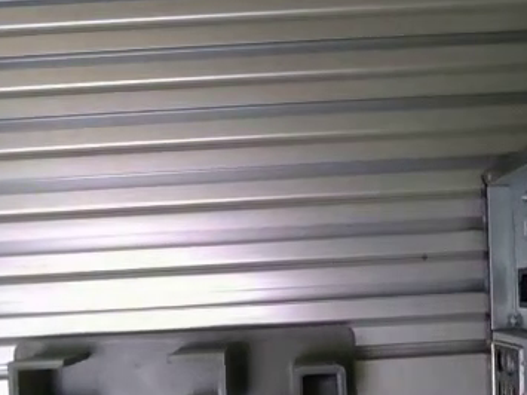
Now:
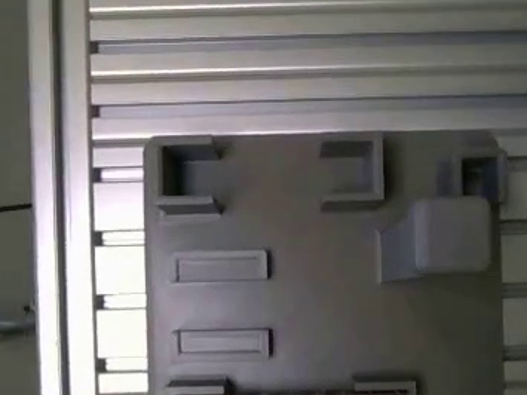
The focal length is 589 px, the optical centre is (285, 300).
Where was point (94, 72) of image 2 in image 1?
out of view
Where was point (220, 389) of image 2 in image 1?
out of view
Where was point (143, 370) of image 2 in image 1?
out of view
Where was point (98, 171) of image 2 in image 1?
out of view
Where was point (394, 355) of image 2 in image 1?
out of view
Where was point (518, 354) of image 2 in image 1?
out of view
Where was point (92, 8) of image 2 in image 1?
out of view
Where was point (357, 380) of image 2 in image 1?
out of view
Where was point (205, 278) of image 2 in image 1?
out of view
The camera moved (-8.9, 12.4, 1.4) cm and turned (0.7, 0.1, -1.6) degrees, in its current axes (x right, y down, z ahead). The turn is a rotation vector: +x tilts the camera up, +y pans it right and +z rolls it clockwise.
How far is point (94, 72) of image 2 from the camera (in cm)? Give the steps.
In image 1: out of view, so can't triangulate
Depth by eye ≈ 36.3 cm
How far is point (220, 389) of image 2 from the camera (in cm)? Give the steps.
In image 1: out of view, so can't triangulate
Depth by eye ≈ 34.4 cm
